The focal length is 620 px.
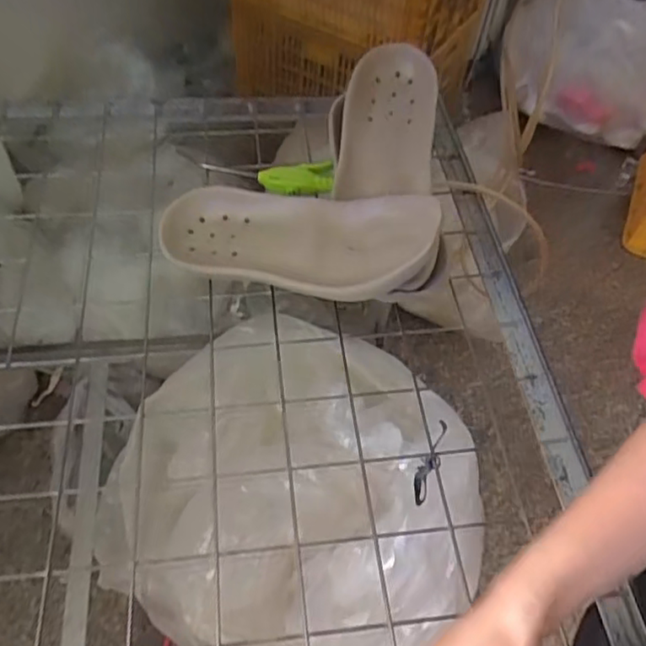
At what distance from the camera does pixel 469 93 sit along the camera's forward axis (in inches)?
72.71

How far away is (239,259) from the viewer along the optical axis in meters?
0.63

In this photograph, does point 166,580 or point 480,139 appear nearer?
point 166,580

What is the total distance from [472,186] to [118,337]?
2.840 ft

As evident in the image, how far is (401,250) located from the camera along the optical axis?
0.56m

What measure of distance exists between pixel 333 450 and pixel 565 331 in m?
0.93

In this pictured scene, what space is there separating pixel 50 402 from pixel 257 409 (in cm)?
72.7

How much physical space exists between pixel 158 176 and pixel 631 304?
134.0cm

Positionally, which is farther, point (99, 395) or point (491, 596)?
point (99, 395)

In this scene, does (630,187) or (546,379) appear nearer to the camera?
(546,379)

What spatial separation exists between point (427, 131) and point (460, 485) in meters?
0.46

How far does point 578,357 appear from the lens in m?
1.54

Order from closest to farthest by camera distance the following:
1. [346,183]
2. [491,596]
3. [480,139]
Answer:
[491,596]
[346,183]
[480,139]

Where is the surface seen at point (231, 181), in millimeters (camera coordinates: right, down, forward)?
(-113, -175, 769)

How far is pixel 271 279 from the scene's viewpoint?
60.7 cm

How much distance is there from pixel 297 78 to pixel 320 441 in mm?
1622

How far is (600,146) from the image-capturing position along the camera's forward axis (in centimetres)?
188.4

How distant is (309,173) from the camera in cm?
73.4

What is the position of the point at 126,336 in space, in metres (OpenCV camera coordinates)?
(-0.418, 0.030, 1.317)

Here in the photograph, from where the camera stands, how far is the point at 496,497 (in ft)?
4.31

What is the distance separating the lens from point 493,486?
1322mm

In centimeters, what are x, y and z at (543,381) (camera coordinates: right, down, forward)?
(21.3, 5.7, 60.0)

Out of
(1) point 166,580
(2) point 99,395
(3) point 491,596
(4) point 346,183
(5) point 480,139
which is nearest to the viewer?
(3) point 491,596
